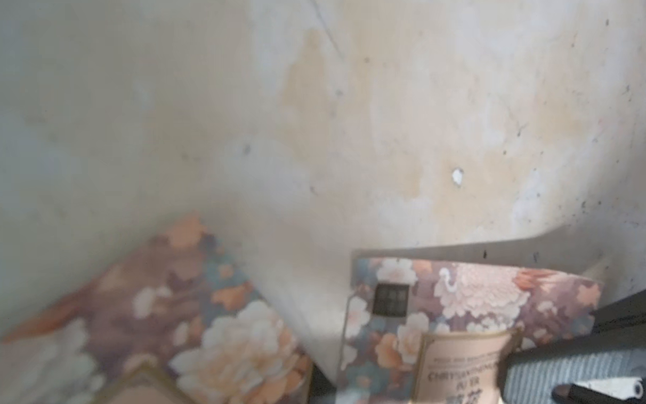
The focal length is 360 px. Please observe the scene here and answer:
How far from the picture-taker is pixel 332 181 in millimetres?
79

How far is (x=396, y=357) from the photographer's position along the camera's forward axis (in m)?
0.091

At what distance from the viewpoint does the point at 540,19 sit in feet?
0.281

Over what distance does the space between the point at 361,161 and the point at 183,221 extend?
0.117 ft

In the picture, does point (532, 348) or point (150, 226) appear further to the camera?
point (532, 348)

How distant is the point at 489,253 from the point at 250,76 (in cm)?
7.6

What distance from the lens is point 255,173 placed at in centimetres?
7.4

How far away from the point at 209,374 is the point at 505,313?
0.263 ft

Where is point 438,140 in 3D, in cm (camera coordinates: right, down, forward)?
(2.8, -1.4, 8.4)

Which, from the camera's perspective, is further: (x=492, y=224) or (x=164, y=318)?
(x=492, y=224)

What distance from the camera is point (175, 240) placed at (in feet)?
0.236

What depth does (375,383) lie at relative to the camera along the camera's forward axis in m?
0.090

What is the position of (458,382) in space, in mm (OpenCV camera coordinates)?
(40, 50, 96)

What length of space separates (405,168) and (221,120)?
0.128 feet

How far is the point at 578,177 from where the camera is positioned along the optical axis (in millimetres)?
103

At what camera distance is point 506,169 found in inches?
3.65

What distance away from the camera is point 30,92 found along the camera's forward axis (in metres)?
0.063

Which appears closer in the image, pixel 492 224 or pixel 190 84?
pixel 190 84

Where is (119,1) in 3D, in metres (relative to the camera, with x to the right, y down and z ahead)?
(-0.028, -0.026, 0.063)
